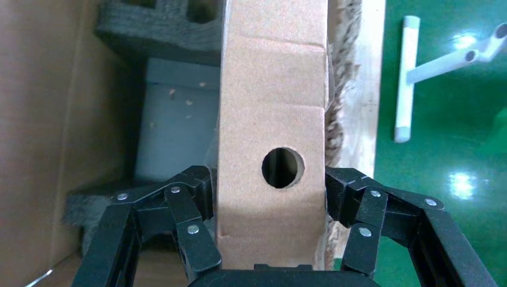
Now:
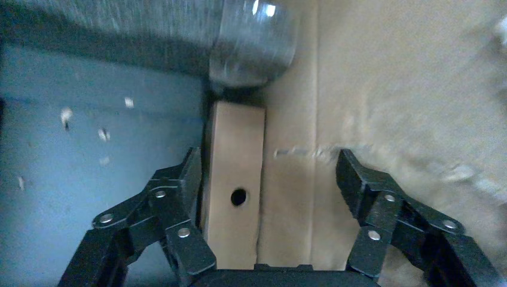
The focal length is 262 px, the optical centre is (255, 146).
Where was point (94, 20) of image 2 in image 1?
[189, 46]
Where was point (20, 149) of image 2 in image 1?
[151, 108]
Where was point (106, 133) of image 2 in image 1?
[190, 102]
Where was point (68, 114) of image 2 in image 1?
[173, 91]
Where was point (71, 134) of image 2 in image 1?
[173, 102]
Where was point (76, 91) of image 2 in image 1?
[177, 78]
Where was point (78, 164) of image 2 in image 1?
[177, 117]
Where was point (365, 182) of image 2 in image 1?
on the gripper
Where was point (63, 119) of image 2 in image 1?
[170, 94]
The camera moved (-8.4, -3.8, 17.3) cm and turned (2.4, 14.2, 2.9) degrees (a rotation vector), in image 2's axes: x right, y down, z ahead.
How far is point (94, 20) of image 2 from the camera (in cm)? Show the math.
In image 1: (189, 46)
Lens distortion: small
Without the rotation = (189, 46) rotated by (-2.4, -14.2, -2.9) degrees = (110, 54)
Disparity in y = 54 - 20 = 34 px
Pixels from centre = 54 - 146 = -92 px
Depth = (focal length * move down - pixels from centre * move ahead) / disparity = (262 * (-3.8) - (-92) * 17.3) / 34 = (-995.6 - (-1591.6)) / 34 = 596 / 34 = 17.5 cm
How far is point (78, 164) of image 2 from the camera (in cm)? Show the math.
In image 1: (177, 117)
Lens distortion: small
Without the rotation = (177, 117) rotated by (-2.4, -14.2, -2.9) degrees = (98, 132)
Disparity in y = 132 - 164 = -32 px
Pixels from centre = 132 - 146 = -14 px
Depth = (focal length * move down - pixels from centre * move ahead) / disparity = (262 * (-3.8) - (-14) * 17.3) / (-32) = (-995.6 - (-242.2)) / (-32) = -753.4 / (-32) = 23.5 cm
